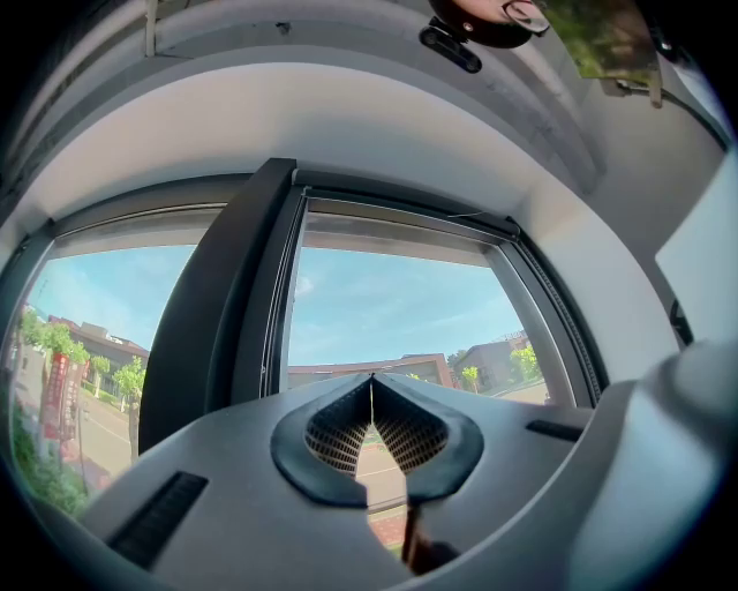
Tell me the distance from the viewpoint to the point at (443,149). 38.9 centimetres
Guess how far the point at (450,218) is from the lens. 44.3 centimetres
I want to know how far the point at (453,203) is from the camera. 45.5 centimetres
Nearer to camera: the point at (460,320), or the point at (330,418)? the point at (330,418)
